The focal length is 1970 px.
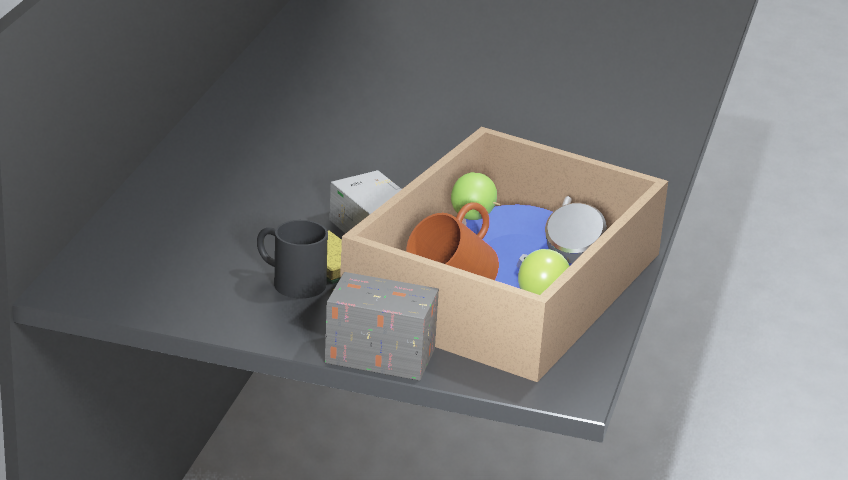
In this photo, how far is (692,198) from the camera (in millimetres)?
4527

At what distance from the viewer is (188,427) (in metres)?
3.48

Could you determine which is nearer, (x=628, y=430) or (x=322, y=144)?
(x=322, y=144)

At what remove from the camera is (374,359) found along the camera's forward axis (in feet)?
8.32

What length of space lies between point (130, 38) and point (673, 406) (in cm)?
141.9

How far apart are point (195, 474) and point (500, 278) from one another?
1005mm

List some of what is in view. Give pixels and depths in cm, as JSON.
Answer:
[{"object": "mug", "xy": [455, 242], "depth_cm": 270.0}, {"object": "box", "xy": [381, 325], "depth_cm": 250.8}]

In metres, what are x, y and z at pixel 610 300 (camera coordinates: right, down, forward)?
(0.257, 0.084, 2.718)

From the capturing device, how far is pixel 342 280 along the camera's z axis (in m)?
2.56

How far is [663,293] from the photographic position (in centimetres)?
414.7

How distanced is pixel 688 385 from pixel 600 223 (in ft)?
3.92

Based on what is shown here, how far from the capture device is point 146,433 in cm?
326.3

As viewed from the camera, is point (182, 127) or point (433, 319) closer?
point (433, 319)

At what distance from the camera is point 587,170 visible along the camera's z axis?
283.9 cm

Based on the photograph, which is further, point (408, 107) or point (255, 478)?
point (255, 478)

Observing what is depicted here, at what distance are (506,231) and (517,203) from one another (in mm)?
142

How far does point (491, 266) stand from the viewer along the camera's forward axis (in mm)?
2654

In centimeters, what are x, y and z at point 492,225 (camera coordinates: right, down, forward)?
(9.7, -2.1, 279.1)
